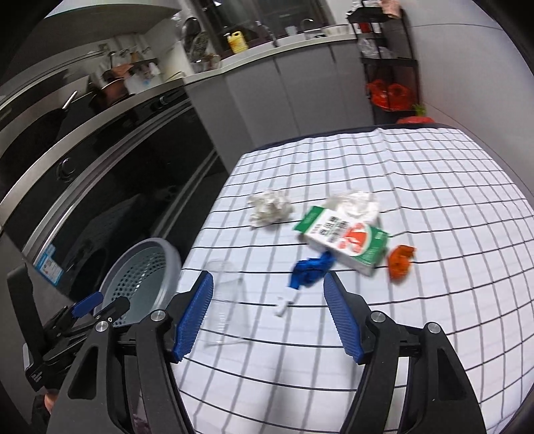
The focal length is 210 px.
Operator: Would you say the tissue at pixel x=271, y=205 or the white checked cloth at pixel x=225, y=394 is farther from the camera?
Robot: the tissue
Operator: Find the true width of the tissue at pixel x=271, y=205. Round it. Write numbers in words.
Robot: six centimetres
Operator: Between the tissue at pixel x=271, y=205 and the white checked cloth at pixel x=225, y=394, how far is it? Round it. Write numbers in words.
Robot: twenty-seven centimetres
